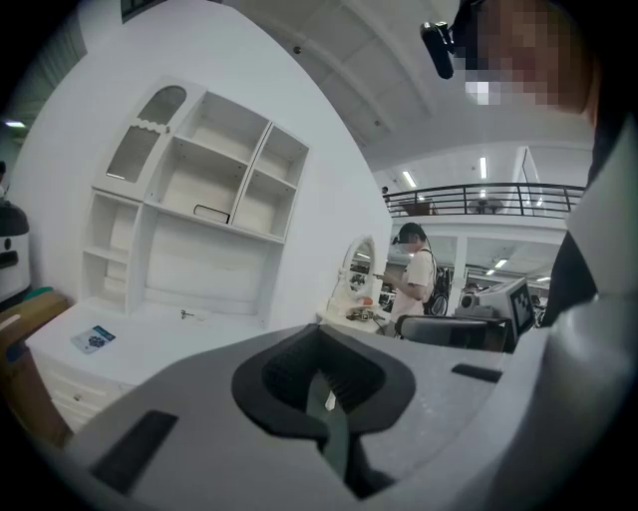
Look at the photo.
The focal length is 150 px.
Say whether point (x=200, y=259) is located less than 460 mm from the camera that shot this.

No.

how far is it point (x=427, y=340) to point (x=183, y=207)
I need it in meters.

Roughly 1.078 m in a straight line.

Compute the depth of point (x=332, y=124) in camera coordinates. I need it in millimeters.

About 1230 mm from the camera.

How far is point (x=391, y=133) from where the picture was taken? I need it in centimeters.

The camera is 348.9 cm from point (x=391, y=133).

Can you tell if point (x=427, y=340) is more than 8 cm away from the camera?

Yes.

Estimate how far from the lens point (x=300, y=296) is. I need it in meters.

About 1.191 m from the camera.

